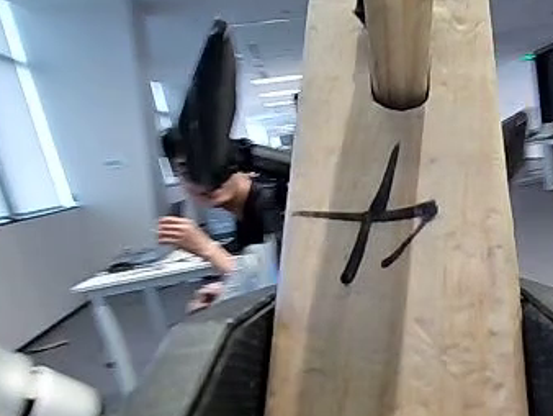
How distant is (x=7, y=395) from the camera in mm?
303

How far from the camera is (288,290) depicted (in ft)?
0.268

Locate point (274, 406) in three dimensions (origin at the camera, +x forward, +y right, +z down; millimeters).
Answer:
(76, -1, 31)

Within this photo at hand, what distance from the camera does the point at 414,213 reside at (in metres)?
0.083

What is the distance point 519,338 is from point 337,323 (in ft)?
0.094

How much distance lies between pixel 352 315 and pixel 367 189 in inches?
0.90

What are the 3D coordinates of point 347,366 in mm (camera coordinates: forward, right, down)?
(75, 11, 25)

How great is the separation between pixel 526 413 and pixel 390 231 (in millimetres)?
36

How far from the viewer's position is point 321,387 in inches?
2.94

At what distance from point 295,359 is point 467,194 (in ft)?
0.133

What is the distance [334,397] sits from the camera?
0.074 meters

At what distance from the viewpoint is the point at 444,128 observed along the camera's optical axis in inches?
3.52

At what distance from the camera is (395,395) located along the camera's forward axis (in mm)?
71

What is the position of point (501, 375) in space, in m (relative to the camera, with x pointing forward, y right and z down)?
(0.067, 0.033, 0.025)

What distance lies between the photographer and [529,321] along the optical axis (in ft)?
0.228

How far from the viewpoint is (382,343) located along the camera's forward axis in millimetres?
75

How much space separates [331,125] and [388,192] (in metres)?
0.018
